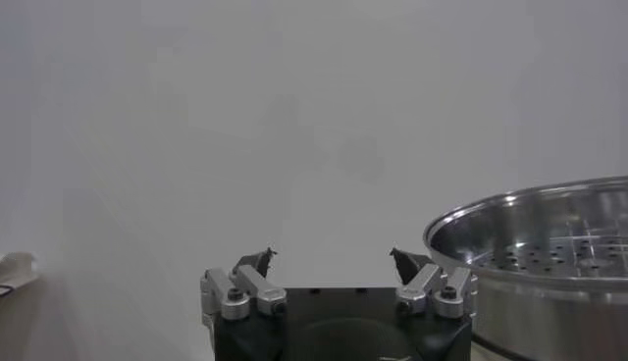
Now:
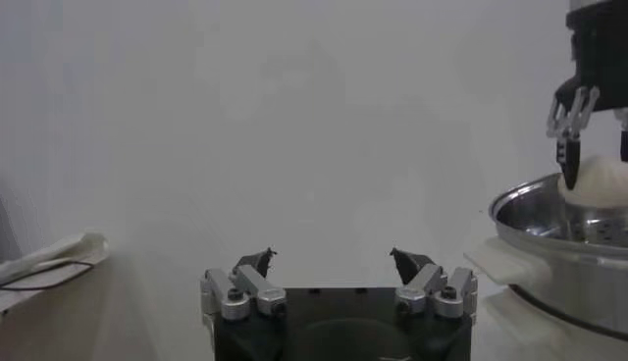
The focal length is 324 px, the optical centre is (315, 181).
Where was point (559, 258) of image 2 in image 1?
[483, 285]
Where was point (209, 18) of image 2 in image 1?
[160, 29]
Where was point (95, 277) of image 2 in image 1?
[18, 300]
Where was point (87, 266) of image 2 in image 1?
[7, 289]
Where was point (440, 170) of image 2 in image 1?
[392, 190]
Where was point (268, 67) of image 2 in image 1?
[220, 82]
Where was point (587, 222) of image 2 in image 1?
[516, 245]
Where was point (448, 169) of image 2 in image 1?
[400, 189]
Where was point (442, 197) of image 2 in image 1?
[394, 217]
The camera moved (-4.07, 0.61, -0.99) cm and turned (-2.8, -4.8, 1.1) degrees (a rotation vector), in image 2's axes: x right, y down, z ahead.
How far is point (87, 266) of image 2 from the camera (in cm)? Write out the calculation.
Match in image 1: (7, 289)
Lens distortion: small
Without the rotation = (7, 289) rotated by (2.8, 4.8, -1.1) degrees = (61, 270)
Parallax in x = 61 - 87 = -26 px
Pixels from centre = 61 - 315 = -254 px
Depth = (focal length × move right - pixels from centre × move ahead) / parallax = (324 × (-4.07) - (-254) × (-0.99)) / (-26) = (-1318.68 - 251.46) / (-26) = -1570.14 / (-26) = 60.4 cm
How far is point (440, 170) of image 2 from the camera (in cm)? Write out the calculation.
Match in image 1: (392, 190)
Lens distortion: small
Without the rotation = (392, 190) rotated by (2.8, 4.8, -1.1) degrees = (421, 172)
Parallax in x = 421 - 440 = -19 px
Pixels from centre = 421 - 315 = 106 px
Depth = (focal length × move right - pixels from centre × move ahead) / parallax = (324 × (-4.07) - 106 × (-0.99)) / (-19) = (-1318.68 - (-104.94)) / (-19) = -1213.74 / (-19) = 63.9 cm
